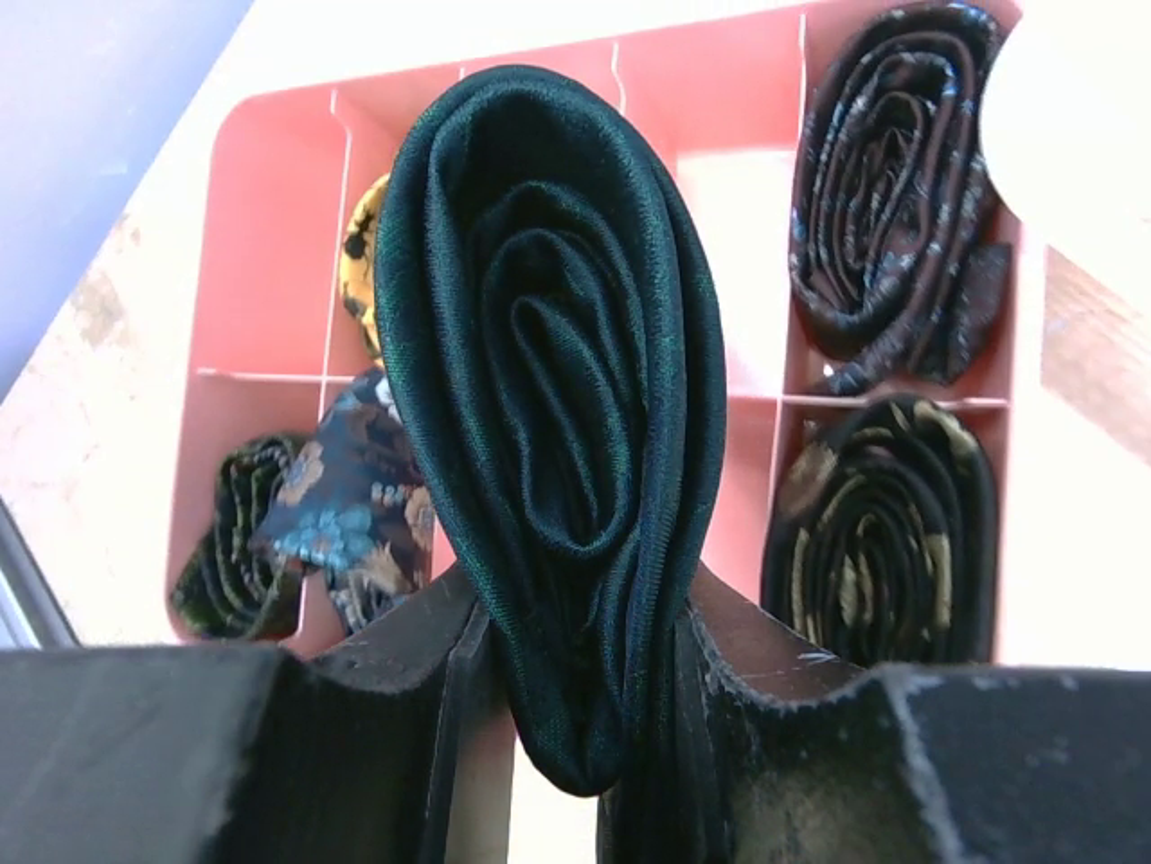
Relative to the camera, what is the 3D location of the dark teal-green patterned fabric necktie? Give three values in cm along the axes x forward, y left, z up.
(10.0, 0.6, 1.9)
